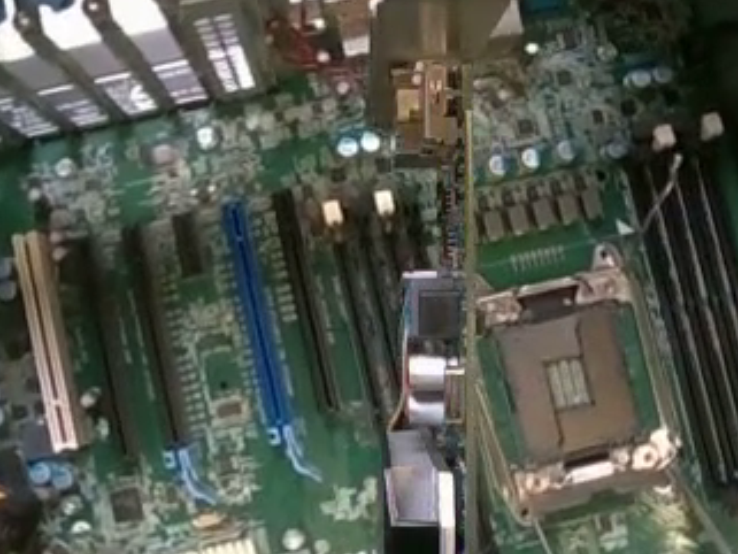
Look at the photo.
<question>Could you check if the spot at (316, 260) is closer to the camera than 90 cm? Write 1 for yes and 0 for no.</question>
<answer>1</answer>
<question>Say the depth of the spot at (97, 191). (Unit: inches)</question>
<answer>14.4 in</answer>
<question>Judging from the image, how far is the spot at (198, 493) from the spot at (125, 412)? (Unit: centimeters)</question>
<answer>4.3 cm</answer>
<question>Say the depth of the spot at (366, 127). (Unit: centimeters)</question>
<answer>37.0 cm</answer>
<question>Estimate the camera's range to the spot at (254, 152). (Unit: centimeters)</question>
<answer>36.9 cm</answer>
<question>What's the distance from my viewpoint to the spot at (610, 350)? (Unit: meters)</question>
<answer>0.365 m</answer>
